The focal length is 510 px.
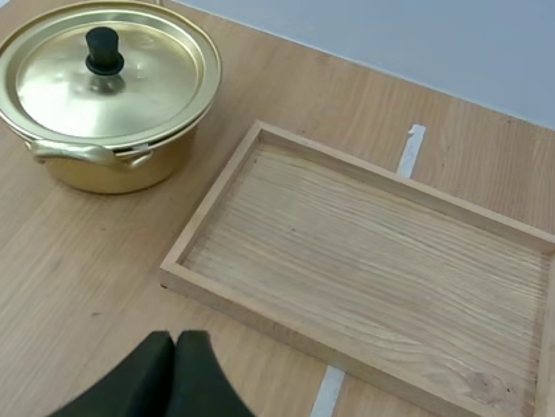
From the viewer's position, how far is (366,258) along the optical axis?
0.380 meters

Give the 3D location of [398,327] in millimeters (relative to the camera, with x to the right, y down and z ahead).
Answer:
(81, 80, 351)

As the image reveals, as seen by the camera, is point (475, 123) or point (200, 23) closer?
point (475, 123)

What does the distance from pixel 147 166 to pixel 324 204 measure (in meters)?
0.138

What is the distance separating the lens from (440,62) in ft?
1.629

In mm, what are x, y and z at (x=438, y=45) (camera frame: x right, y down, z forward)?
(147, -150, 486)

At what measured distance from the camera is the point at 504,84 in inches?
19.30

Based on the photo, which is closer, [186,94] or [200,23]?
[186,94]

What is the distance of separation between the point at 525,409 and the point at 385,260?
0.418 feet

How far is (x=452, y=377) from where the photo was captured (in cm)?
33.4

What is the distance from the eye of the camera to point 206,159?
16.81 inches

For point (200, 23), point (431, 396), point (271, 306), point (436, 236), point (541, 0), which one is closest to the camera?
point (431, 396)

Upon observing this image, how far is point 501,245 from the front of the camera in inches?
15.84

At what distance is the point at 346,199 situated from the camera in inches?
16.11

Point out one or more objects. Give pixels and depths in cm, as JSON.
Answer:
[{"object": "wooden tray", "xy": [364, 256], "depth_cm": 38.0}, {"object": "pot", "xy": [106, 162], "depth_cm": 32.2}, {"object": "black knob", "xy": [103, 49], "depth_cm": 35.0}]

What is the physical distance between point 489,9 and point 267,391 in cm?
35.9

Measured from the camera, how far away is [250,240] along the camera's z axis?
375mm

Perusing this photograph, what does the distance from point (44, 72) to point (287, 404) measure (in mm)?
288
